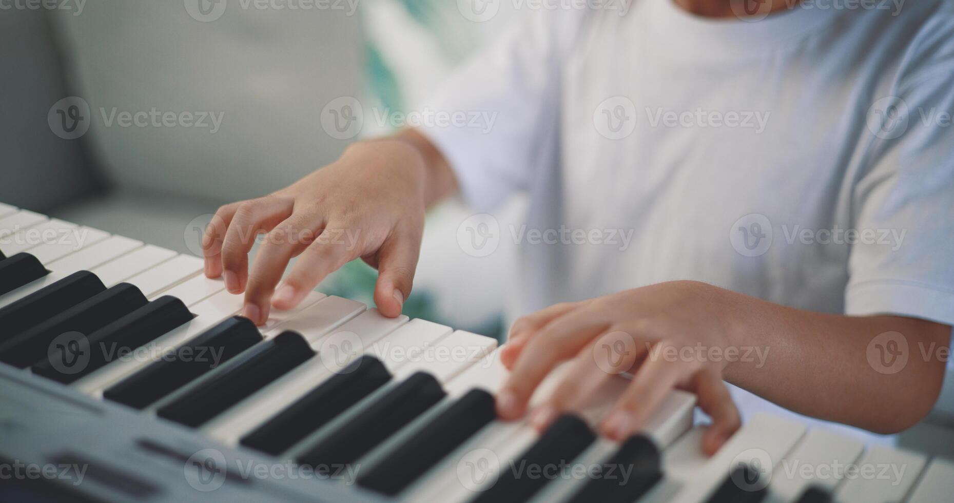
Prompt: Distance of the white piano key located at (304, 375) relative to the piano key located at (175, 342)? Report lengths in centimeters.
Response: approximately 6.7 cm

